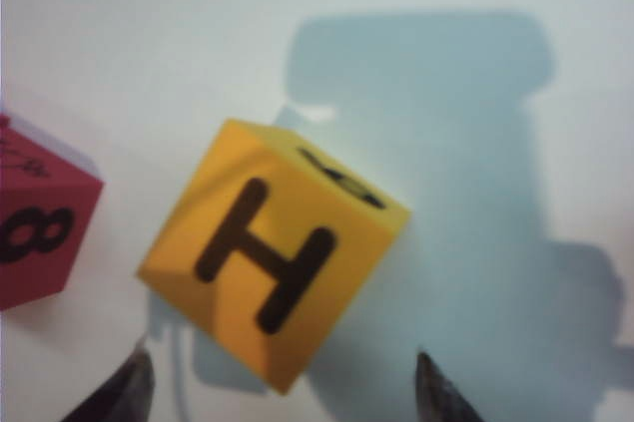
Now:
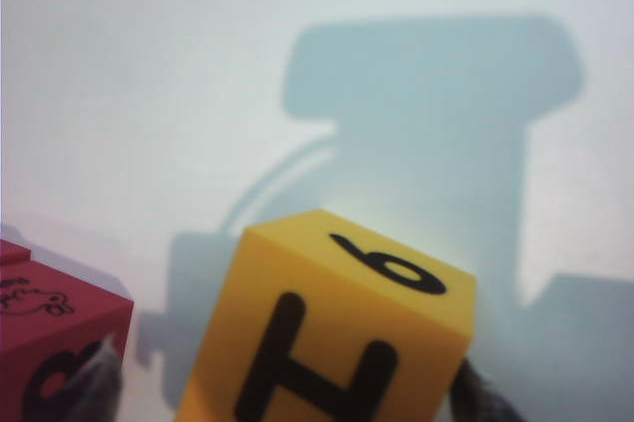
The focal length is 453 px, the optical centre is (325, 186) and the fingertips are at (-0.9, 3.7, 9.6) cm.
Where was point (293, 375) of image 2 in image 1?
[248, 245]
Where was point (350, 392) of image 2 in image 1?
[294, 264]
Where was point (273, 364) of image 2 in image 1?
[233, 234]
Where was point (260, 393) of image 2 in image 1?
[218, 256]
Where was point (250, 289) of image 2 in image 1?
[225, 166]
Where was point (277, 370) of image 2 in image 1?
[236, 239]
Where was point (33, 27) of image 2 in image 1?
out of view
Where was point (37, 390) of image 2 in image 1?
[6, 235]
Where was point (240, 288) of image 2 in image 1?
[216, 164]
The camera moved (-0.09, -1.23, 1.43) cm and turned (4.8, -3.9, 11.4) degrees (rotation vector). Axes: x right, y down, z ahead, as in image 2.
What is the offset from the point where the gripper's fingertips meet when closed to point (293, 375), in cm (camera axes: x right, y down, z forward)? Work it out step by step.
In image 1: (248, 245)
Lens distortion: small
Without the rotation = (248, 245) rotated by (-4.8, 3.9, -11.4) degrees = (295, 294)
Parallax in y = 294 − 375 = -81 px
Pixels from centre = 294 − 186 = 108 px
Depth = (focal length × move down − pixels from centre × move ahead) ÷ parallax = (453 × (-1.23) − 108 × 1.43) ÷ (-81) = (-557.19 − 154.44) ÷ (-81) = -711.63 ÷ (-81) = 8.8 cm
Right of the camera = (x − centre x) × depth ÷ focal length = (293 − 325) × 8.8 ÷ 453 = -0.6 cm
Down from the camera = (y − centre y) × depth ÷ focal length = (375 − 186) × 8.8 ÷ 453 = 3.7 cm
Offset = (right, down, depth) − fingertips = (-0.6, 3.7, 8.8) − (-0.9, 3.7, 9.6) = (0.3, 0.0, -0.8) cm
Is that point where the fingertips would close? yes
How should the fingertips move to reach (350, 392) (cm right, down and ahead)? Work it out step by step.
In image 1: (294, 264)
Lens distortion: small
Without the rotation = (294, 264) rotated by (-4.8, 3.9, -11.4) degrees = (345, 305)
Parallax in y = 305 − 392 = -87 px
Pixels from centre = 305 − 186 = 119 px
Depth = (focal length × move down − pixels from centre × move ahead) ÷ parallax = (453 × (-1.23) − 119 × 1.43) ÷ (-87) = (-557.19 − 170.17) ÷ (-87) = -727.36 ÷ (-87) = 8.4 cm
Right of the camera = (x − centre x) × depth ÷ focal length = (350 − 325) × 8.4 ÷ 453 = 0.5 cm
Down from the camera = (y − centre y) × depth ÷ focal length = (392 − 186) × 8.4 ÷ 453 = 3.8 cm
Offset = (right, down, depth) − fingertips = (0.5, 3.8, 8.4) − (-0.9, 3.7, 9.6) = (1.4, 0.1, -1.2) cm
Is that point where the fingertips would close? yes
